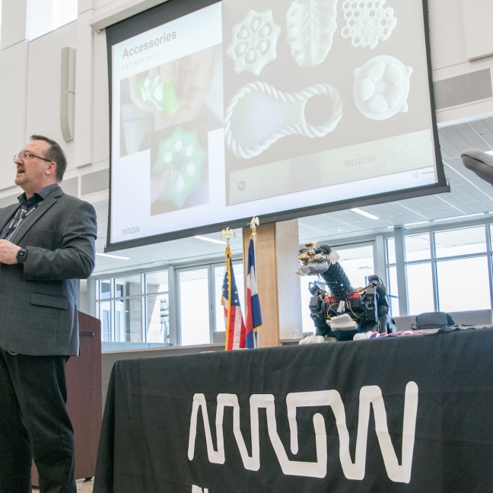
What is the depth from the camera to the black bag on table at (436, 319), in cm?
140.2
